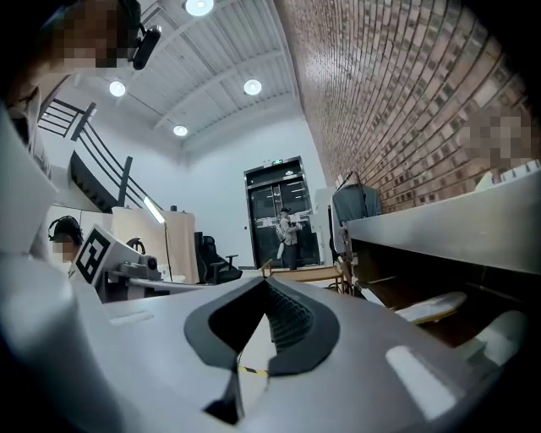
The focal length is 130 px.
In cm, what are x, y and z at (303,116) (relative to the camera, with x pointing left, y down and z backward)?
(-123.3, -349.0, -378.7)

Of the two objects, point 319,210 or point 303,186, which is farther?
point 303,186

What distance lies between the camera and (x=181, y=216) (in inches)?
108.98

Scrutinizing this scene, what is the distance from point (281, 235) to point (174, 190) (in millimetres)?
4649

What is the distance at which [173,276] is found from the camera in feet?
6.751

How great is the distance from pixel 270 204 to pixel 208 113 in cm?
443.2

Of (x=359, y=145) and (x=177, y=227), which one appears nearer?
(x=359, y=145)

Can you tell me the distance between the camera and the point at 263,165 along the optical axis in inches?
159.13

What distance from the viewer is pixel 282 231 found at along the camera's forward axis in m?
3.170

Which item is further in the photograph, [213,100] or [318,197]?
[213,100]

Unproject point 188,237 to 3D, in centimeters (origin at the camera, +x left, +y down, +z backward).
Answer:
(199.5, 55.4, -286.9)

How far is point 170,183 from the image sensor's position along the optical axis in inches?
171.93

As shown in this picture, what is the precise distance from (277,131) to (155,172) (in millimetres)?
4770

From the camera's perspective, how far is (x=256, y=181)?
13.890 ft

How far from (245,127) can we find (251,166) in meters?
1.765

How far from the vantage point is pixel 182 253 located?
2.611m

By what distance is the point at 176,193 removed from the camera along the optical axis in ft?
15.001

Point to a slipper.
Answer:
(435, 307)
